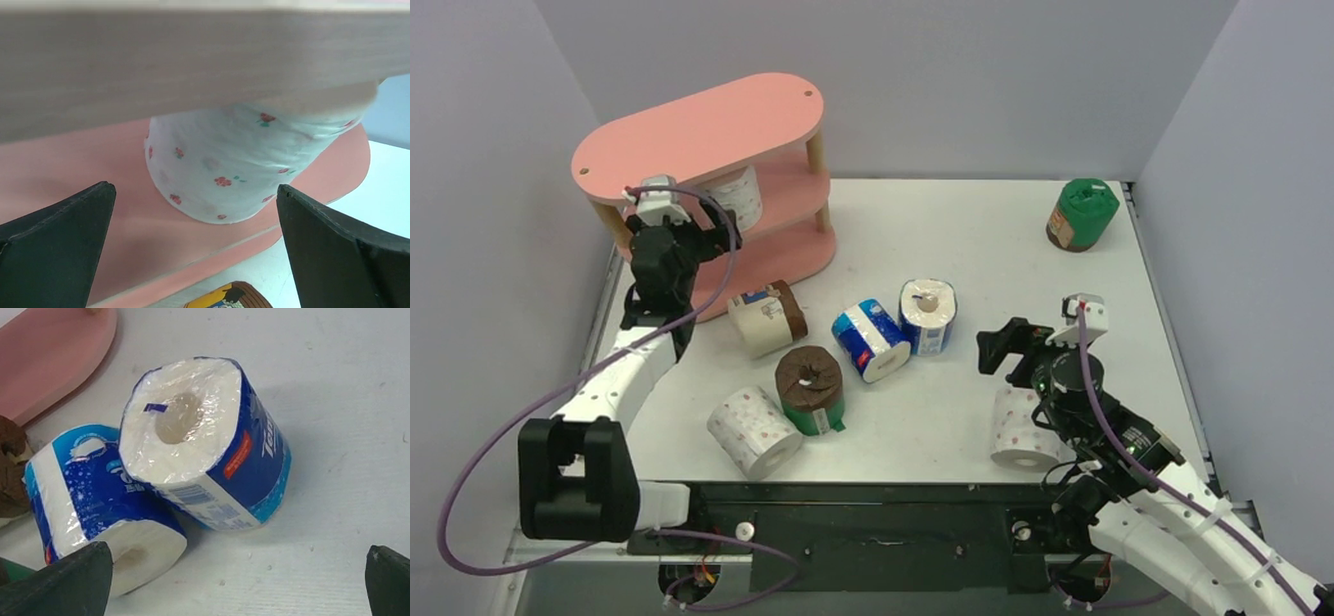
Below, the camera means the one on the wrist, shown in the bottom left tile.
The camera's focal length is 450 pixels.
Need to know how much deeper the surface at <276, 566> is than the upright blue roll at <205, 442>. Roughly is fine. Write numbers in words. five centimetres
Give an estimate of the distance between the upright blue roll at <205, 442> and the surface at <269, 615>. Roughly is fine. Write numbers in words. fifteen centimetres
Give the depth of the surface at <182, 458> relative to the camera. Roughly is fine. Write numbers in words. thirty centimetres
Give the depth of the surface at <240, 462> relative to the camera. Roughly is fine. Write numbers in words. thirty centimetres
